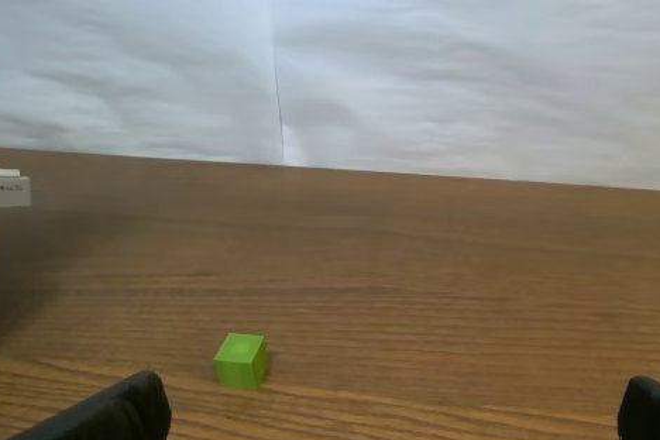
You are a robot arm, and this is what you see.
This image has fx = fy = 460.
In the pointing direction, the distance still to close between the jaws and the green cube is 16 centimeters.
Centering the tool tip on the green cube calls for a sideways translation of 10 centimeters to the left.
